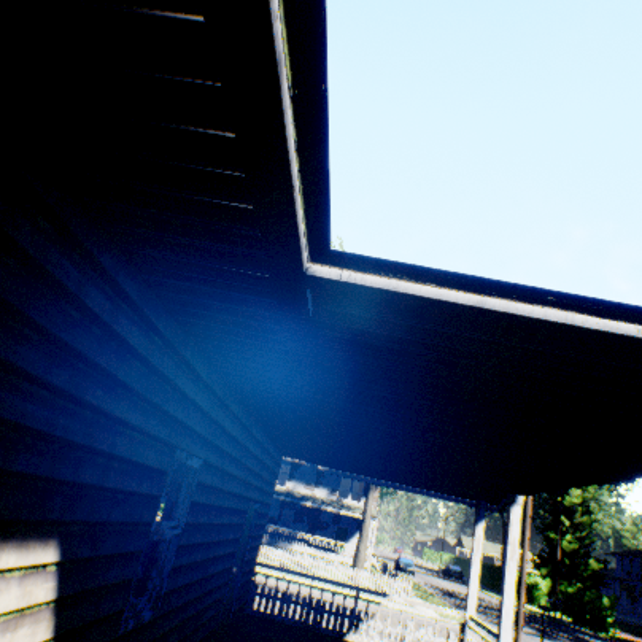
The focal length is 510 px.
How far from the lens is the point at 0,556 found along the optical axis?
8.57 feet

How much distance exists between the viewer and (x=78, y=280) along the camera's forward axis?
2.81 meters

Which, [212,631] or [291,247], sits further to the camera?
[212,631]

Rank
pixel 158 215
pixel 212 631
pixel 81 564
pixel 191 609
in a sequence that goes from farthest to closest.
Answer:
pixel 212 631 → pixel 191 609 → pixel 81 564 → pixel 158 215

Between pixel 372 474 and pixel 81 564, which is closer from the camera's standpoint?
pixel 81 564

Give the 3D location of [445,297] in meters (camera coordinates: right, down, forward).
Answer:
(0.63, -0.12, 2.55)

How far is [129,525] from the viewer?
414 centimetres

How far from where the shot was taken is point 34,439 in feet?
8.83

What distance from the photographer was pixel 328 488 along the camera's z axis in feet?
153

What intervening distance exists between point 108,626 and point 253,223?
143 inches

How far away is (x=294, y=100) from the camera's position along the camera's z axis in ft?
5.37

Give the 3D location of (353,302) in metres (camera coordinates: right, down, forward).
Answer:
(0.20, -0.11, 3.14)

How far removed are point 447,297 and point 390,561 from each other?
80560 mm

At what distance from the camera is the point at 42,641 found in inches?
125

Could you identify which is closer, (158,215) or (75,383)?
(158,215)

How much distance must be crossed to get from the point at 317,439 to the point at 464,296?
6.65 m

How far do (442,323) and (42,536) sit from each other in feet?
8.73

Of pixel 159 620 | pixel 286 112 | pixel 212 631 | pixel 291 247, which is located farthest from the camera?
pixel 212 631

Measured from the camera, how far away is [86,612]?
3.69 meters

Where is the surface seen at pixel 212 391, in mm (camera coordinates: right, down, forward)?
(-1209, 785, 5679)

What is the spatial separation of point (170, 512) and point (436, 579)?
2436 inches

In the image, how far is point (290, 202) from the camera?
206cm

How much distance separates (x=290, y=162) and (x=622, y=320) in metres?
1.80
